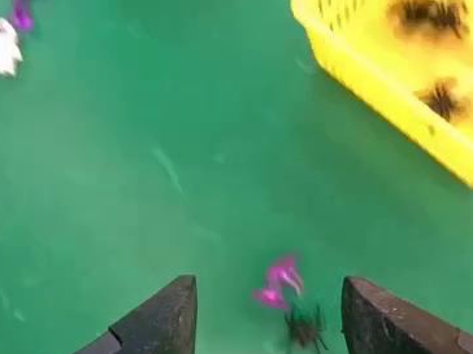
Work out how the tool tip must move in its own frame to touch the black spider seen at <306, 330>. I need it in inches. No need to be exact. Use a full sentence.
Along the gripper's own axes, the black spider seen at <306, 330> is offset from the fingertips by 1 inch to the right, 3 inches down and 5 inches forward.
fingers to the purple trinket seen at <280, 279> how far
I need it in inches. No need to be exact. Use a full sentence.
The straight-line distance between the gripper tips and the purple trinket seen at <280, 279> is 6 inches.
